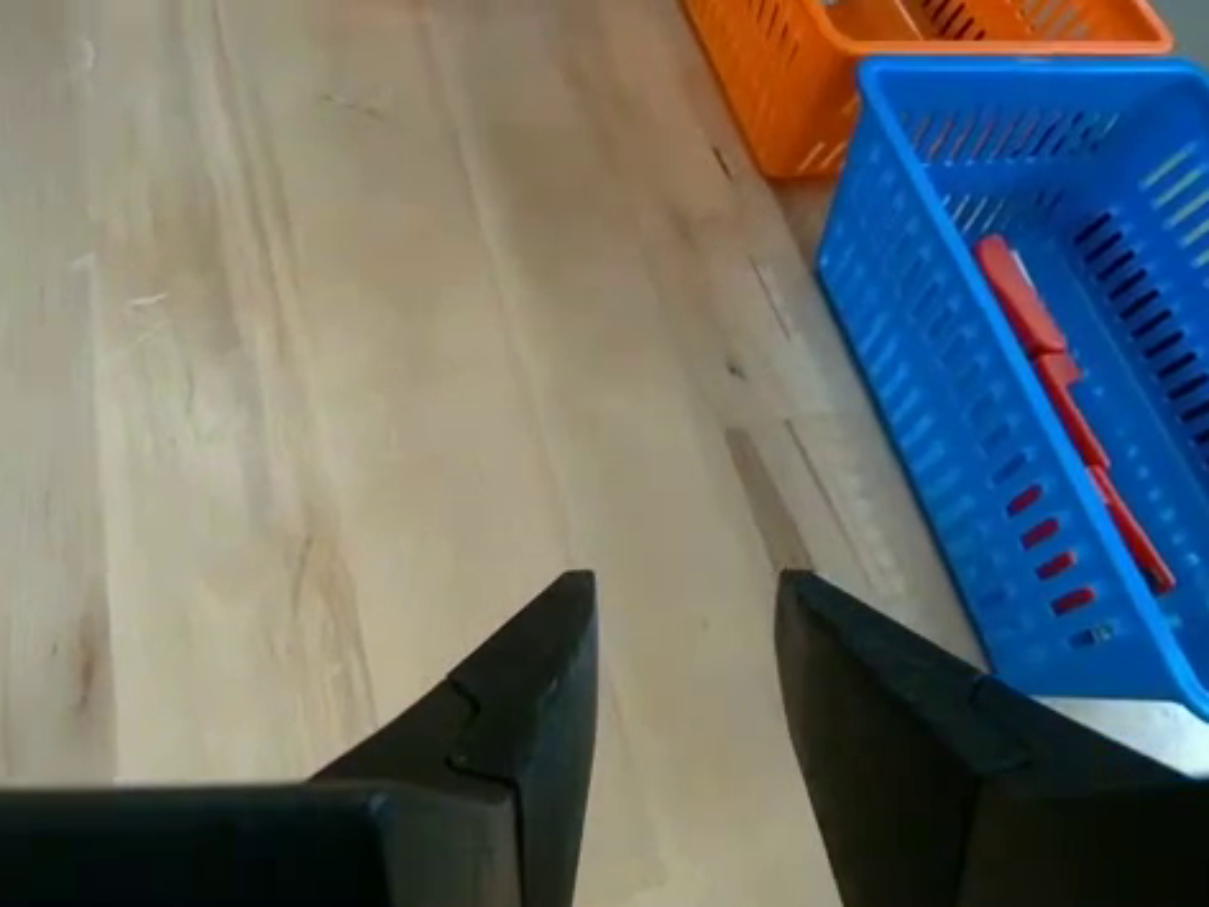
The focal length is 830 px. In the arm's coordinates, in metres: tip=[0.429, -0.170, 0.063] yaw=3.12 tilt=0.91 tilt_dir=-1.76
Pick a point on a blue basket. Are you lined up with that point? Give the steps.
Blue basket: at (911, 335)
Going straight down, the gripper lands at: (604, 719)
Gap right in the image ≈ 0.066 m
Gap up in the image ≈ 0.083 m
Image right, in the arm's axes = (cos(yaw), sin(yaw)) = (cos(3.12), sin(3.12)) = (-1.000, 0.022)
Image up, in the arm's axes = (-sin(yaw), cos(yaw)) = (-0.022, -1.000)
Move = gap right * image right + gap up * image up = 0.066 * (-1.000, 0.022) + 0.083 * (-0.022, -1.000) = (-0.068, -0.082) m
Goal = tip + move = (0.429, -0.170) + (-0.068, -0.082) = (0.361, -0.252) m
Length of the move = sqrt((-0.068)^2 + (-0.082)^2) = 0.107 m
Lined up (within 0.02 m)? 0.107 >= 0.02, so no
